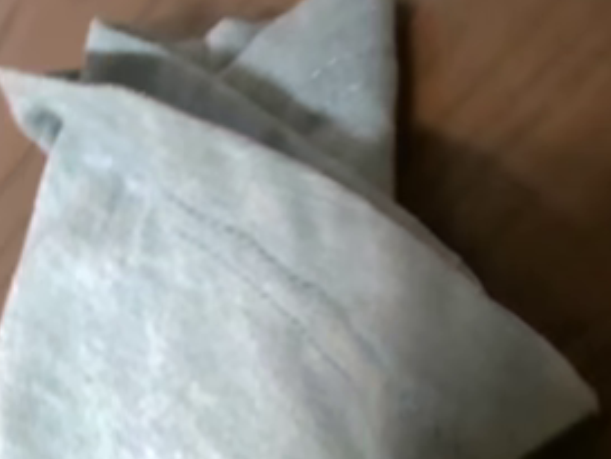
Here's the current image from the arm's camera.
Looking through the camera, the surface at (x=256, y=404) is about 120mm away.
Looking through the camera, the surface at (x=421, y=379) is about 99mm away.
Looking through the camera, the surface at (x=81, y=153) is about 155mm away.
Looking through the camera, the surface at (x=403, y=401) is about 100mm away.
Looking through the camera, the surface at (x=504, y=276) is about 101mm away.
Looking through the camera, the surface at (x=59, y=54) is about 218mm away.
